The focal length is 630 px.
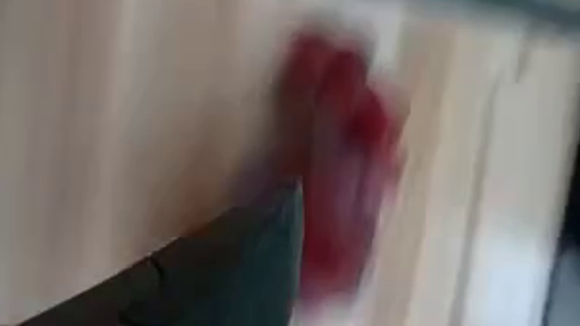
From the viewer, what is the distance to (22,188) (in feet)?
0.616

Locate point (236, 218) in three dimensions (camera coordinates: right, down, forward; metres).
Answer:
(-0.007, 0.008, 0.091)

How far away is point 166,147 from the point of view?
215 millimetres

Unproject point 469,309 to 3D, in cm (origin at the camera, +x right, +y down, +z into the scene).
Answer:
(11.3, 9.2, 39.0)

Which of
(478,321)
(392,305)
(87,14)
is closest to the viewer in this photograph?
(87,14)

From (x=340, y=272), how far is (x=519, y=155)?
0.227 m

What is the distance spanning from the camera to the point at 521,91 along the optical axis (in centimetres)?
37.5

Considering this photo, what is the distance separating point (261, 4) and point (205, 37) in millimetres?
26

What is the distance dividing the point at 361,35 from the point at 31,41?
133 millimetres

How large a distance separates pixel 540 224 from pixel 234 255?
410 mm

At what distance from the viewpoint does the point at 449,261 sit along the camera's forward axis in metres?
0.360

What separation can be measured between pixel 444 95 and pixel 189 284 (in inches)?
10.48

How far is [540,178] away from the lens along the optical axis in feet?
1.393

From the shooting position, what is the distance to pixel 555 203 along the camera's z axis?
17.74 inches

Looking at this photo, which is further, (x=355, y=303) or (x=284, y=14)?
(x=355, y=303)

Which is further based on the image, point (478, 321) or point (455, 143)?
point (478, 321)

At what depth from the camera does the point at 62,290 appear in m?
0.204

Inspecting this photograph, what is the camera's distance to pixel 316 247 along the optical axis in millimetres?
204

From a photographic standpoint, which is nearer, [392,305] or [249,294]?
[249,294]

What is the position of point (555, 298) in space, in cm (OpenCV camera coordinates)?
(21.7, 11.1, 49.4)

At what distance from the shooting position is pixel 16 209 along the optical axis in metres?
0.188

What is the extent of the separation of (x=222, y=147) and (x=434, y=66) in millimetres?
129

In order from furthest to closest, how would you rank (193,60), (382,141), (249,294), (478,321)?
(478,321), (382,141), (193,60), (249,294)
